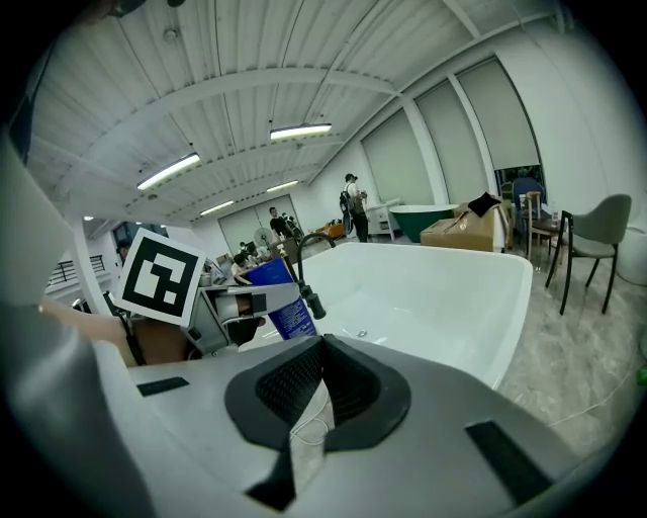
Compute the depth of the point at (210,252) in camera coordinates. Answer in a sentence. The point at (210,252) appears at a camera distance of 4.91 m.
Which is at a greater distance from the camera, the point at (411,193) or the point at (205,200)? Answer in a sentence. Between the point at (411,193) and the point at (205,200), the one lying at greater depth is the point at (205,200).
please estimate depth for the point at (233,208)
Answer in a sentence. Looking through the camera, the point at (233,208) is about 4.83 m away.
